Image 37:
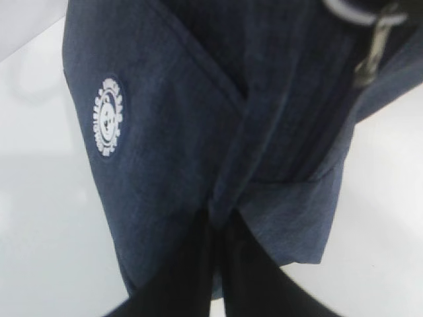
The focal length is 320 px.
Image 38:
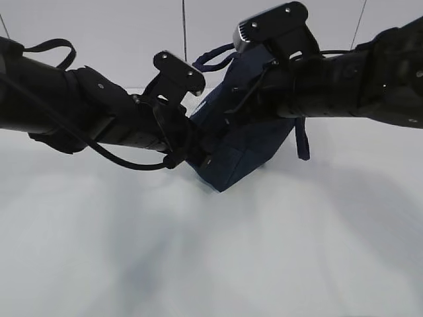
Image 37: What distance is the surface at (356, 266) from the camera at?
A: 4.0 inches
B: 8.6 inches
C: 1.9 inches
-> B
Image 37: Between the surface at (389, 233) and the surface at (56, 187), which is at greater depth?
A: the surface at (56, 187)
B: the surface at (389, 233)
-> A
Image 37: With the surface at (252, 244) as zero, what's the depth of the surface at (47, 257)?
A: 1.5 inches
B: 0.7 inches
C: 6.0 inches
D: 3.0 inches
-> C
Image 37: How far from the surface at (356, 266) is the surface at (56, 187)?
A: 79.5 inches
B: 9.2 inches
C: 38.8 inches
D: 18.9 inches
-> B
